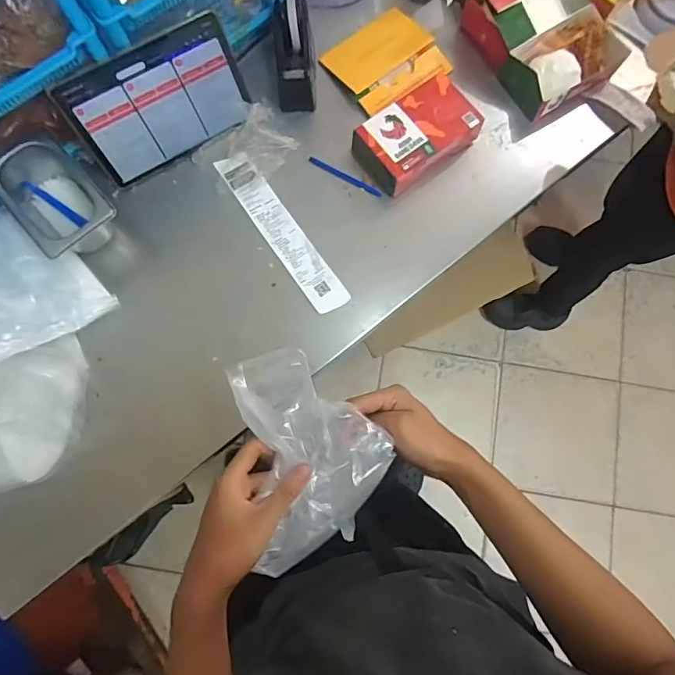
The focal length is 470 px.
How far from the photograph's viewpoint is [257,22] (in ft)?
2.475

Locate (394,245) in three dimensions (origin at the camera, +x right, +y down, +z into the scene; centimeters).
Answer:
(9.3, -14.8, 74.9)

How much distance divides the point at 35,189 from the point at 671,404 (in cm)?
188.4

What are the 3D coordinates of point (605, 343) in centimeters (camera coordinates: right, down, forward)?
(87.0, 1.9, 150.7)

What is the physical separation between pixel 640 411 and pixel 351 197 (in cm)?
146.2

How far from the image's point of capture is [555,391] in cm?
150.7

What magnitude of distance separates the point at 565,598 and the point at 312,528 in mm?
238

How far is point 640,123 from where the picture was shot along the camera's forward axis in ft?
2.466

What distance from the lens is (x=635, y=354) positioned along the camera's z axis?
163.2 centimetres

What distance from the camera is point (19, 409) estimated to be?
24.65 inches

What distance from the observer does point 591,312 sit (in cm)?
151.4

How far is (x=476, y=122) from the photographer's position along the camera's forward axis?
714 mm

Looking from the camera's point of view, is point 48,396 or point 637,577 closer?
point 48,396

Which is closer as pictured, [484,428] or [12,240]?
[12,240]

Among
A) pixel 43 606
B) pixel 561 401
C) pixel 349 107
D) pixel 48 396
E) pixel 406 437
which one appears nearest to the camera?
pixel 406 437

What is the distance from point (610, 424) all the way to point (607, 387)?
11.5 centimetres

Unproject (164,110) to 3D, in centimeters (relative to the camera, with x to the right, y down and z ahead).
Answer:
(-25.7, -33.7, 69.1)

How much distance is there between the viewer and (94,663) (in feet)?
4.362

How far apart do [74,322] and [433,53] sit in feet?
2.369

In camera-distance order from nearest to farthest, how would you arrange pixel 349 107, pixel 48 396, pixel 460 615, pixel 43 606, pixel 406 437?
pixel 460 615
pixel 406 437
pixel 48 396
pixel 349 107
pixel 43 606

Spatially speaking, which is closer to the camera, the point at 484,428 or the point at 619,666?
the point at 619,666

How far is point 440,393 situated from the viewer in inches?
59.67

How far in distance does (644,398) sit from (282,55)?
5.340ft
